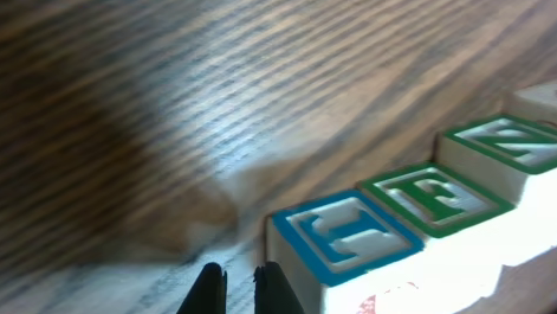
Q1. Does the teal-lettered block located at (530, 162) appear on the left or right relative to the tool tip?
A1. right

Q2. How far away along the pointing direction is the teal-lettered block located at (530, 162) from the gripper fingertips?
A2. 2cm

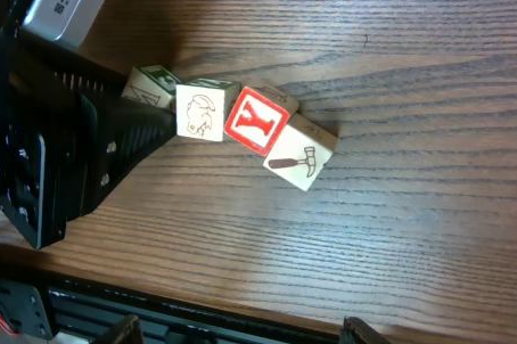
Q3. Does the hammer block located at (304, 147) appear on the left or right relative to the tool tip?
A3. right

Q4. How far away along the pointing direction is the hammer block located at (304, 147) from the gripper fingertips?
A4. 13cm

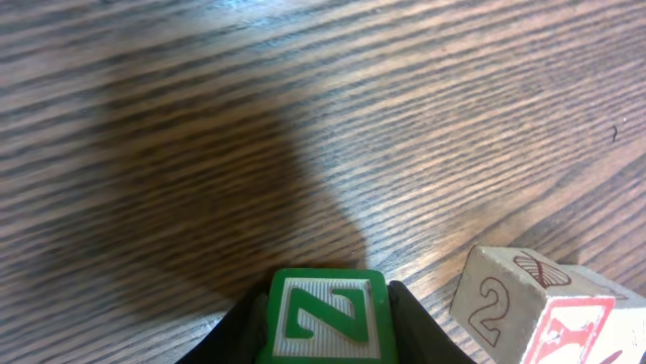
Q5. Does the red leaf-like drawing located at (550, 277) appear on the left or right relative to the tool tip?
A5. right

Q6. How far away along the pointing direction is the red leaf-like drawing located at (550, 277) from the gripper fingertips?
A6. 1cm

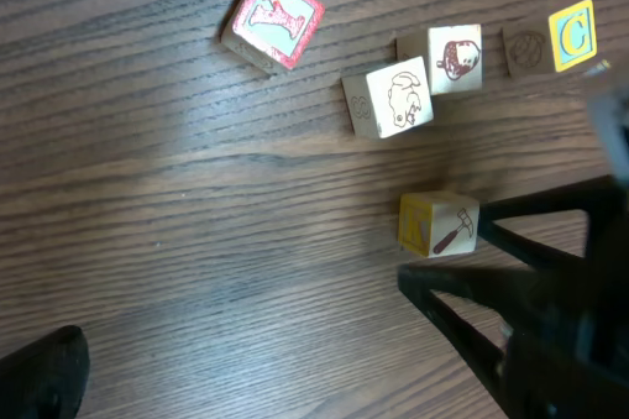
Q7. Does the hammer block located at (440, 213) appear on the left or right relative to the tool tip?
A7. right

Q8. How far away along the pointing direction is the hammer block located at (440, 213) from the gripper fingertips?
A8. 11cm

